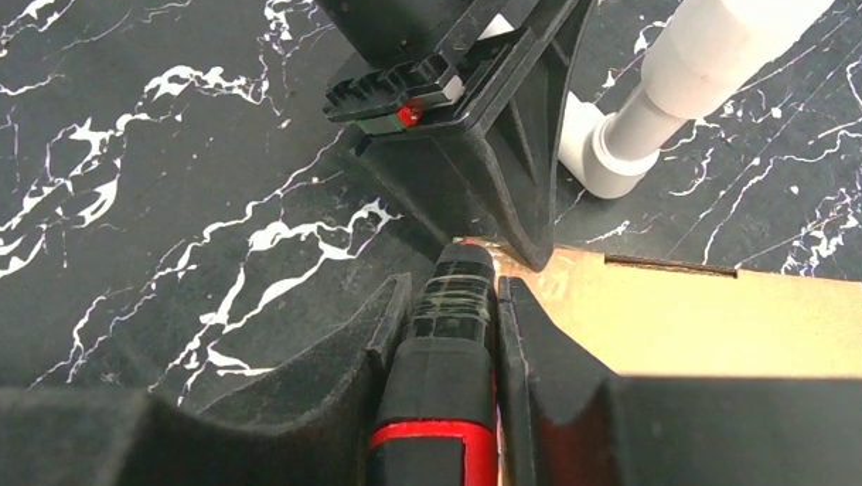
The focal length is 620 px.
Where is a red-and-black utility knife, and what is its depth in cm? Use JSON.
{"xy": [433, 448], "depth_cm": 8.7}
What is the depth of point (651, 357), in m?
0.253
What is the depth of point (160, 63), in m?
0.339
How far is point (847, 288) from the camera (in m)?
0.269
